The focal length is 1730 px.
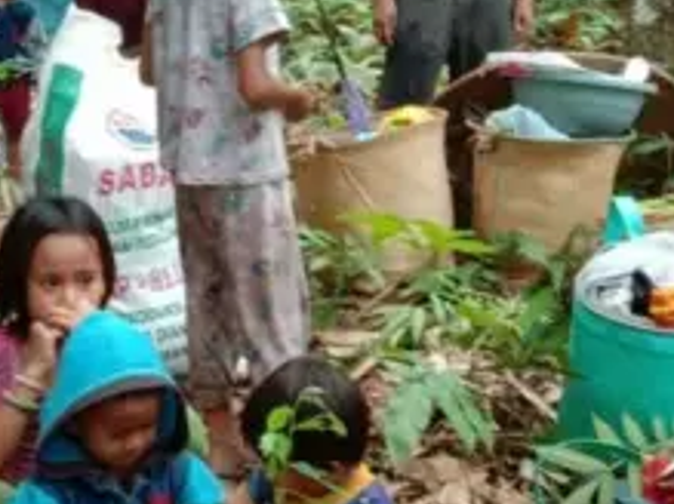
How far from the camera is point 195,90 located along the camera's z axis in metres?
3.38

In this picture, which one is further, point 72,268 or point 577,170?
point 577,170

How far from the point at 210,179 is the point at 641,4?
275 cm

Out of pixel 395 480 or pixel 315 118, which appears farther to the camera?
pixel 315 118

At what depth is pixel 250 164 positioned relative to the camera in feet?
11.1

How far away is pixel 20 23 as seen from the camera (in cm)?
544

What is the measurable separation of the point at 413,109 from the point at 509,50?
1.78ft

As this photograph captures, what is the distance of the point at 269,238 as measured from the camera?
11.3ft

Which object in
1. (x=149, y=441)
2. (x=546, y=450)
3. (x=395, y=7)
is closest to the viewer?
(x=149, y=441)

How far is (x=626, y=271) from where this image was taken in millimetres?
3596

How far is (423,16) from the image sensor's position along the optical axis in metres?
4.94

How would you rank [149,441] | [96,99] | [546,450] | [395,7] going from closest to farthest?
[149,441] → [546,450] → [96,99] → [395,7]

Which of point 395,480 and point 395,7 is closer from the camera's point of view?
point 395,480

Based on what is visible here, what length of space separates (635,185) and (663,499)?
81.7 inches

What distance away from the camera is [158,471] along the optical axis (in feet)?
8.81

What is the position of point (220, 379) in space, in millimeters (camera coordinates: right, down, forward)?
(-242, 265, 3570)

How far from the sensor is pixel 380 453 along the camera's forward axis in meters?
3.62

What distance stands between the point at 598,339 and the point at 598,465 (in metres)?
0.48

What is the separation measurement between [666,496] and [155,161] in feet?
4.75

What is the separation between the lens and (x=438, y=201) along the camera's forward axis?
450 centimetres

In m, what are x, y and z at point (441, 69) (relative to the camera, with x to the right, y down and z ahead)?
(0.30, -0.53, 5.04)

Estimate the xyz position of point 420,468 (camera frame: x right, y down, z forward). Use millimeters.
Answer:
(168, 444, 3557)

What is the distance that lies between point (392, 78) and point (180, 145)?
5.60ft
